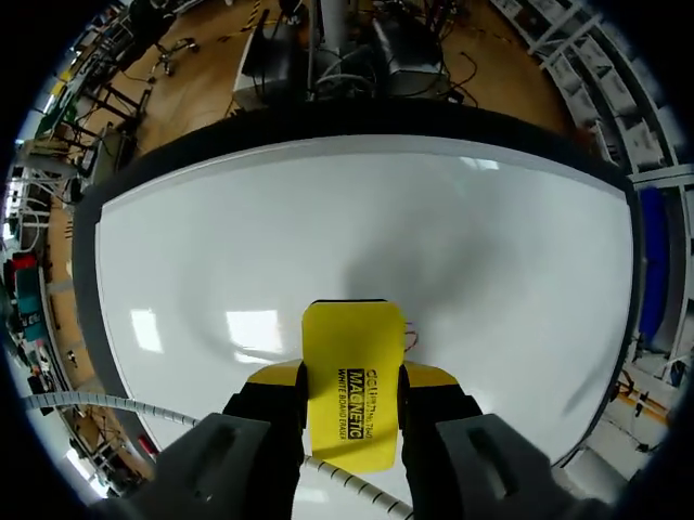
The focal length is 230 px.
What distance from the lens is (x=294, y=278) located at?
16.7 centimetres

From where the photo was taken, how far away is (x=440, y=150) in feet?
0.532

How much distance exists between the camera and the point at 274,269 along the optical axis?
0.166m

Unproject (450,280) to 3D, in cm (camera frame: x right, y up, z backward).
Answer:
(7.7, -1.1, -16.7)

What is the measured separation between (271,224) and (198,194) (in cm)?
8.1

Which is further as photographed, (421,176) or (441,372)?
(421,176)

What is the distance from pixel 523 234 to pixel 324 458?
0.228 m

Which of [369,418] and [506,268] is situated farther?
[506,268]

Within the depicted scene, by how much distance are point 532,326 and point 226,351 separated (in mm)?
293

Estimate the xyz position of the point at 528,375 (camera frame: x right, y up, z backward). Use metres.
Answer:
(0.194, -0.122, -0.174)

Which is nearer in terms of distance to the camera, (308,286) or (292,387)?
(292,387)

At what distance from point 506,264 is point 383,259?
11.3 cm

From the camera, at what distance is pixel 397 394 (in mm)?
91

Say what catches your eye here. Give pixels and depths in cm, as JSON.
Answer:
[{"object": "yellow eraser", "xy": [349, 363], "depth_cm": 9.3}]

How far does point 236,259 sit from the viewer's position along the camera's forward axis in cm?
16.6

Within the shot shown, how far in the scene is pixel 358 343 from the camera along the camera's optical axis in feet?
0.311

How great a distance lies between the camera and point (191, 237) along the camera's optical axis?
0.164 metres

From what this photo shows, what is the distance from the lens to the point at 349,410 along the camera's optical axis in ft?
0.296
